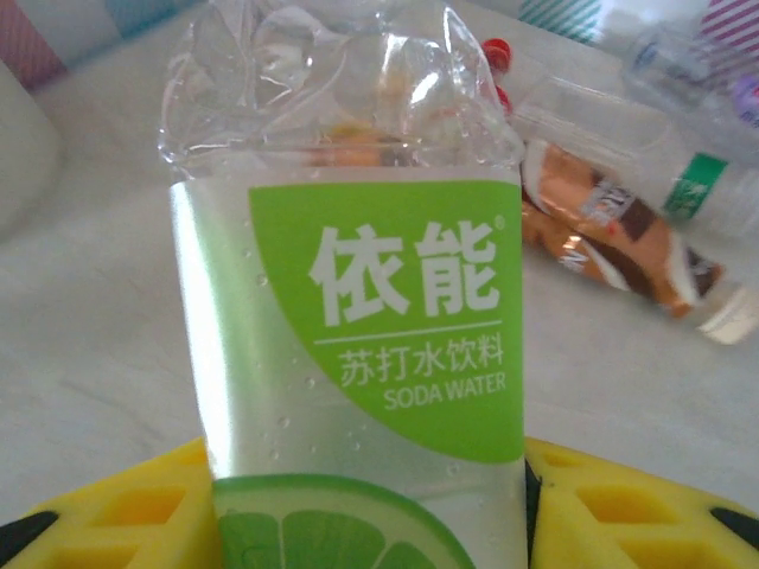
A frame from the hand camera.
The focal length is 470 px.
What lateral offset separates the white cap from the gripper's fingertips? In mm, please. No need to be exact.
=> Right 194 mm.
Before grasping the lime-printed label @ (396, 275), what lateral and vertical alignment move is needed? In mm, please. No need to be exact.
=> Right 2 mm, up 46 mm.
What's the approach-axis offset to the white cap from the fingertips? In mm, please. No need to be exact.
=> Around 149 mm.
